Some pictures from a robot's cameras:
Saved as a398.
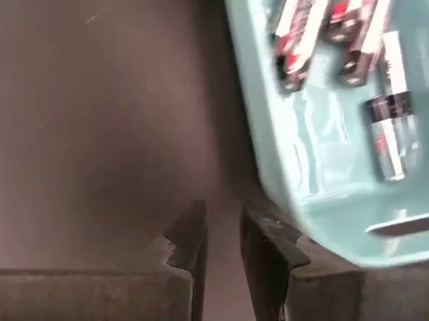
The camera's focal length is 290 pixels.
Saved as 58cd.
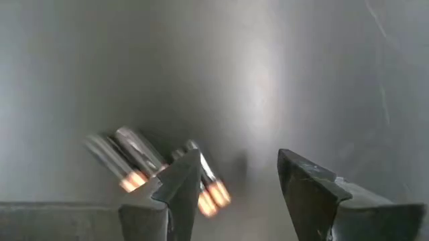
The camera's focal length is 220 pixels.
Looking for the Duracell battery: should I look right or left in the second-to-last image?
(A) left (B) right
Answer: B
